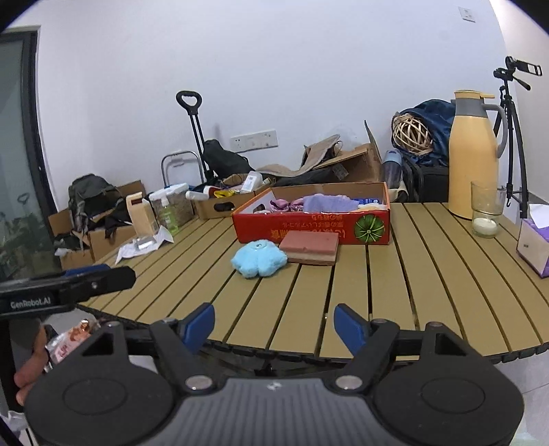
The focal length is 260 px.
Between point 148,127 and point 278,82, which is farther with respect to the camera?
point 148,127

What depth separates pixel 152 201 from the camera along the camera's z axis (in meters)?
0.76

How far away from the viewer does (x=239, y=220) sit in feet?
1.80

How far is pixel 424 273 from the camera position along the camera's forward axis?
34.9cm

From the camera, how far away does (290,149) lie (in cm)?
123.0

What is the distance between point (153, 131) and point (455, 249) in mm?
1636

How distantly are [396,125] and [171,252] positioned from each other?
1.02 m

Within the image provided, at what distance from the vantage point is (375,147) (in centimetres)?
85.1

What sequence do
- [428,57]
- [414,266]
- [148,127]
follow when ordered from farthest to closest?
[148,127]
[428,57]
[414,266]

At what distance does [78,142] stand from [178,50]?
3.788ft

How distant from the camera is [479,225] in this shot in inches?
15.75

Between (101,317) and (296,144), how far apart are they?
113.2cm

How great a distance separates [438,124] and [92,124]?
221.2 cm

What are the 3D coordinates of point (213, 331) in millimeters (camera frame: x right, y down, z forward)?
(-83, 113, 325)

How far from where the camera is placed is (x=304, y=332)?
298mm

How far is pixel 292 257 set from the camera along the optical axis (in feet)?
1.47

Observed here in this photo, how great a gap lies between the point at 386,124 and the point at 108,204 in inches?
69.06

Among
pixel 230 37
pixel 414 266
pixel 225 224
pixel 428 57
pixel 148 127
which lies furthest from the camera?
pixel 148 127

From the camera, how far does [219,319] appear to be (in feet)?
1.14

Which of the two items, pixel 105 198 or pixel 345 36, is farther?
pixel 105 198

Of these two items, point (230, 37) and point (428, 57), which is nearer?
point (428, 57)

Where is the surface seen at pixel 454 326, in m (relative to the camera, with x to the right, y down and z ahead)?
(0.218, 0.095, 0.243)

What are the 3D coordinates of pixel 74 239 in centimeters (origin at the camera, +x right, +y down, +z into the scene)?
(-123.5, -5.0, 121.5)
